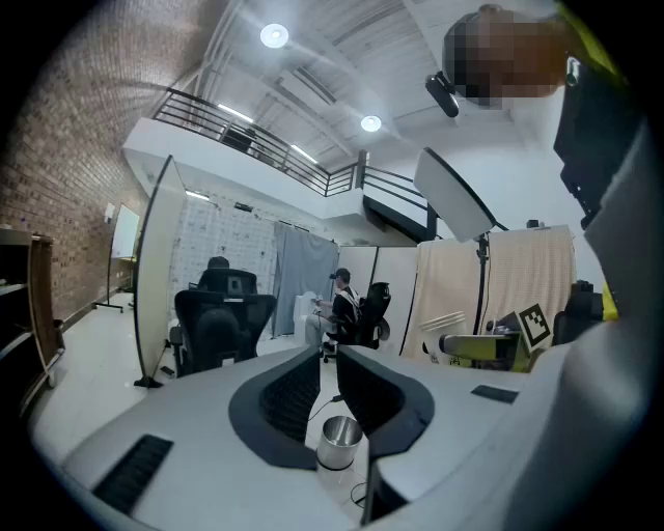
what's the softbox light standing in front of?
It's standing in front of the beige curtain on the right.
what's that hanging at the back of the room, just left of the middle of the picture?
It's a grey-blue curtain.
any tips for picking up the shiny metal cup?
Grip it gently around the sides and keep it upright in case there's something in it.
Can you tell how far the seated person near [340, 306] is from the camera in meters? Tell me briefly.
1.77 meters from the camera.
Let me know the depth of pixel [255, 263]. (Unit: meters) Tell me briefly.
Around 2.04 meters.
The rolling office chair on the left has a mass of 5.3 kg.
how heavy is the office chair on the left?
The office chair on the left is 5.3 kg.
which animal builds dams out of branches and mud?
Beavers build dams out of branches and mud.
